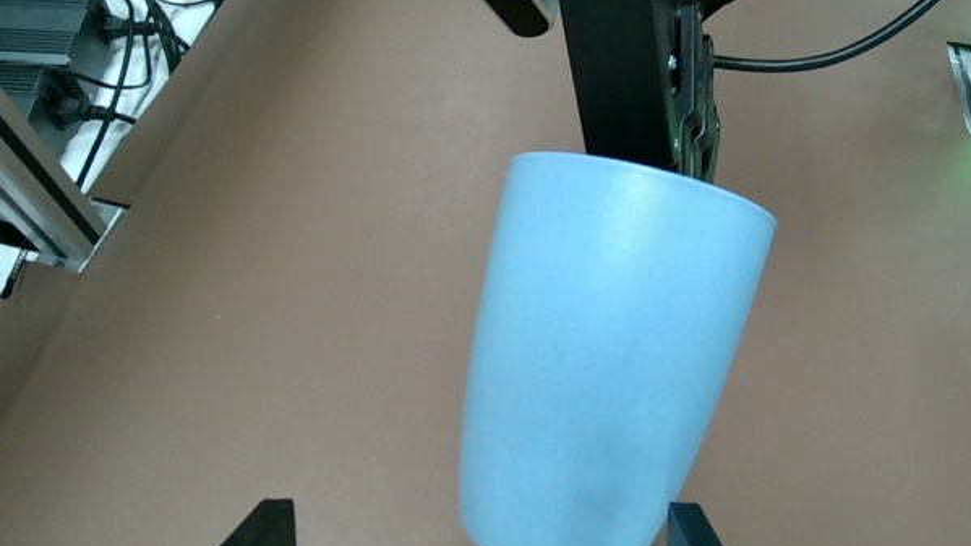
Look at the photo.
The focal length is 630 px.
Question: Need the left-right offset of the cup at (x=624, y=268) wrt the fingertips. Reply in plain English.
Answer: The left/right gap between the gripper fingers and the cup at (x=624, y=268) measures 3.5 centimetres right.

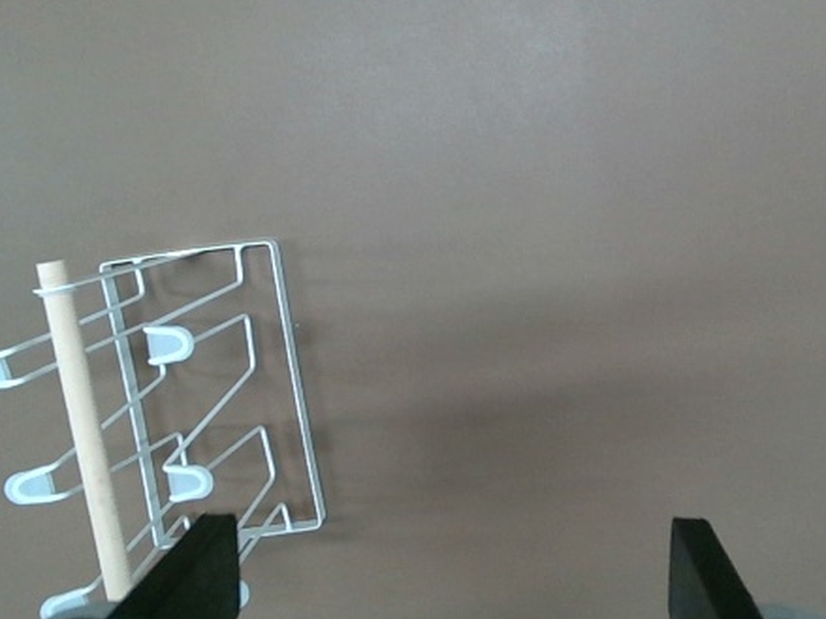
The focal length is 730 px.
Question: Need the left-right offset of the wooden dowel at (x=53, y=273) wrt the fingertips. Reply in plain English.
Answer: The left/right gap between the gripper fingers and the wooden dowel at (x=53, y=273) measures 22.1 centimetres left.

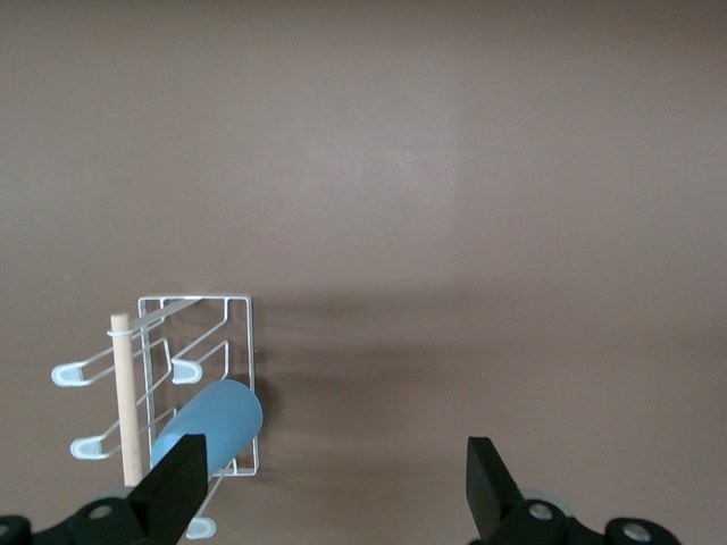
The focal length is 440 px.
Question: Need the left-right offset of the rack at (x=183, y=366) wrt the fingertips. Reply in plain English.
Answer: The left/right gap between the gripper fingers and the rack at (x=183, y=366) measures 15.1 centimetres left.

